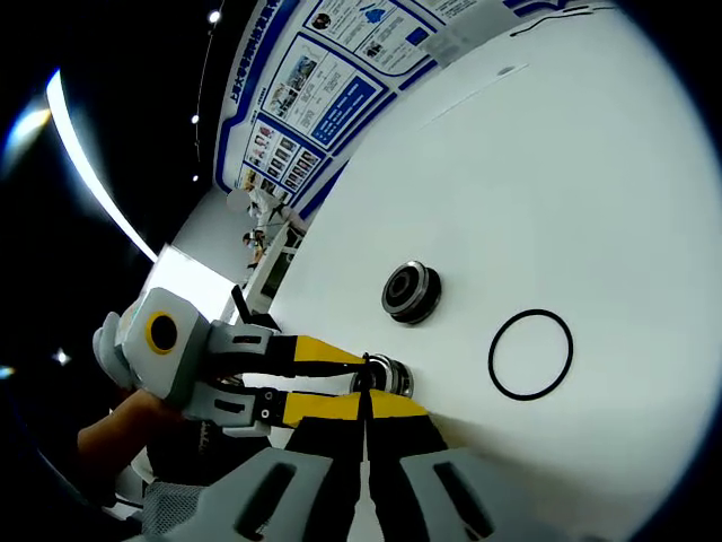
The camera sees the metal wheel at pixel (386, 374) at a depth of 0.13 metres.
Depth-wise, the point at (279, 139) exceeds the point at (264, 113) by 0.35 metres.
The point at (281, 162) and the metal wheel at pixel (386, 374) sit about 3.35 metres from each other.
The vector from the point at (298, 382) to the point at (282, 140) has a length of 3.02 metres.
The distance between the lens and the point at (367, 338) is 0.20 metres.
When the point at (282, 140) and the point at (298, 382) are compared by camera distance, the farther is the point at (282, 140).
